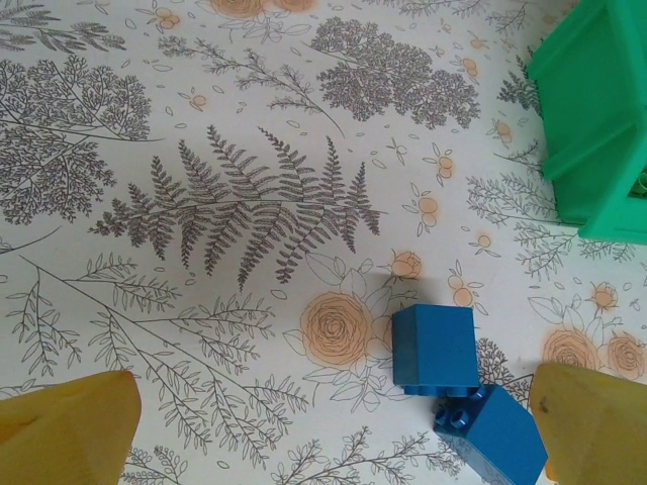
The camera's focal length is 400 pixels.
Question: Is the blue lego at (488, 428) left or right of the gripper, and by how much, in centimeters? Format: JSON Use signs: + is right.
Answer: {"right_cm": 7.3}

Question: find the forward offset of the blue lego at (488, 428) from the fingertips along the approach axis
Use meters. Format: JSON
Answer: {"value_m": 0.056}

